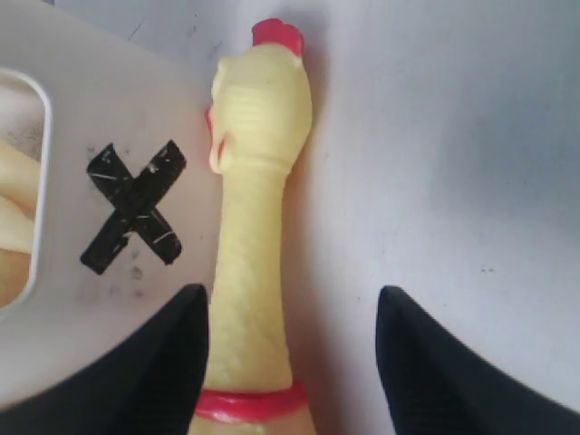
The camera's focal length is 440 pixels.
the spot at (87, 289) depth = 16.6 cm
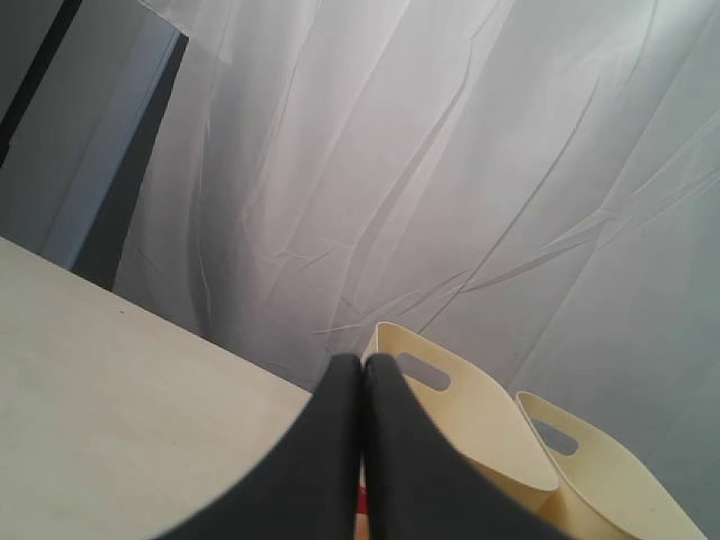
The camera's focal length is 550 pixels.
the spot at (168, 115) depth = 90.8 cm
